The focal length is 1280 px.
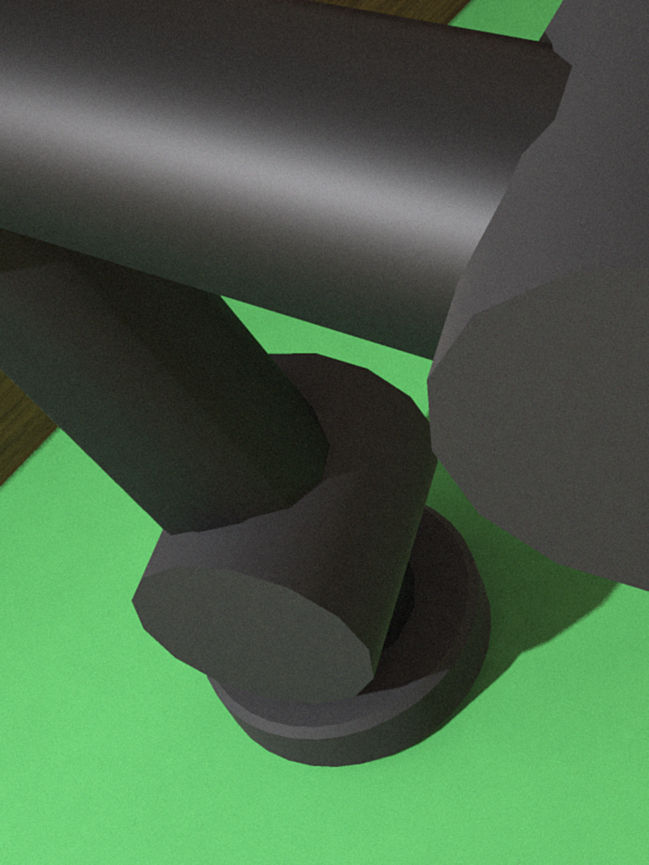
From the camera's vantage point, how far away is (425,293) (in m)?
0.298

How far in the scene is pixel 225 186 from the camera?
315mm

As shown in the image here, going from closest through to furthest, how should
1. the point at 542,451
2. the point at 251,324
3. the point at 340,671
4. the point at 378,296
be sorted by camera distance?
the point at 542,451, the point at 378,296, the point at 340,671, the point at 251,324

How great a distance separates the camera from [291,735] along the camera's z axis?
1.913 ft

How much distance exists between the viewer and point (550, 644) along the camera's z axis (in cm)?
60.9

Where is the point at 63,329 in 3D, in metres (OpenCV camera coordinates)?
(-0.092, -0.036, 0.452)

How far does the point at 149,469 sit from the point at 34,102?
0.188 m

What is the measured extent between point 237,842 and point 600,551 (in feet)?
1.146

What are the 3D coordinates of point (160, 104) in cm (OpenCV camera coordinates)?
(-4.1, -8.2, 32.1)

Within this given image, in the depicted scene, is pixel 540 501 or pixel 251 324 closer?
pixel 540 501

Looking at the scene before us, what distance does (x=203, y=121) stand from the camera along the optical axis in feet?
1.032

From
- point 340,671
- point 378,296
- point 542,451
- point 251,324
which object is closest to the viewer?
point 542,451

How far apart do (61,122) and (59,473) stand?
0.484 meters

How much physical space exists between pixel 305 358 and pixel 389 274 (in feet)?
0.891

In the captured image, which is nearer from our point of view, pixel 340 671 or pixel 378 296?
pixel 378 296

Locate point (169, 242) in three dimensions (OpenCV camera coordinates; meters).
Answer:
(-0.040, -0.050, 0.335)

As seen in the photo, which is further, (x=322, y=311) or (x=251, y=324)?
(x=251, y=324)

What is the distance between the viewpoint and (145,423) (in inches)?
18.95

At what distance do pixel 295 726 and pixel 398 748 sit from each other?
0.163 ft

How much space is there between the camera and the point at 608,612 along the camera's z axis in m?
0.610

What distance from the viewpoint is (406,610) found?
0.598 meters

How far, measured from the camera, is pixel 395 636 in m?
0.594

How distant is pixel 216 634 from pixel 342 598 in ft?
0.228
